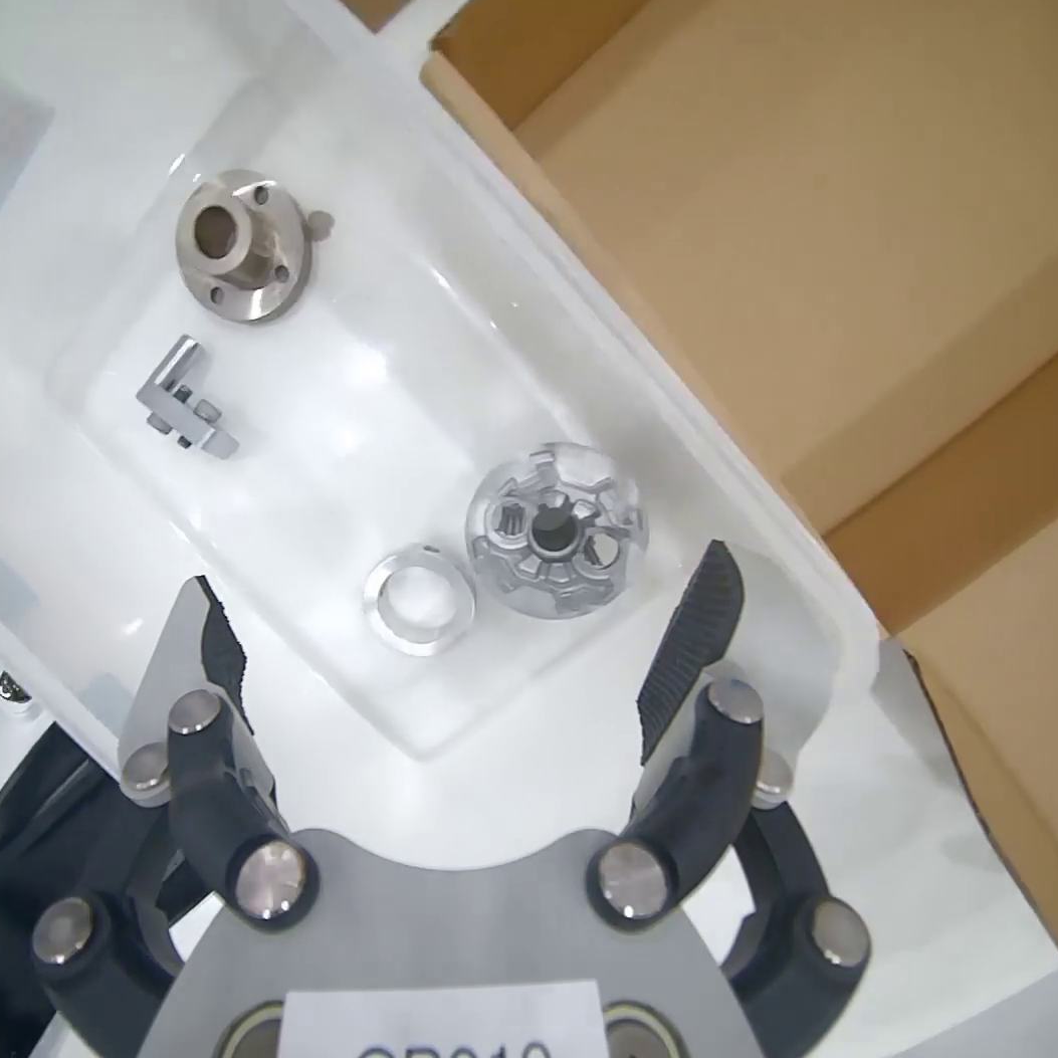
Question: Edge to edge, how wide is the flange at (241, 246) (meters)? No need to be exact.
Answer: 0.05 meters

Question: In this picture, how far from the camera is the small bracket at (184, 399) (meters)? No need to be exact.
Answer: 0.21 meters

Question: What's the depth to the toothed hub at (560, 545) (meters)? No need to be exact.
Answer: 0.17 meters

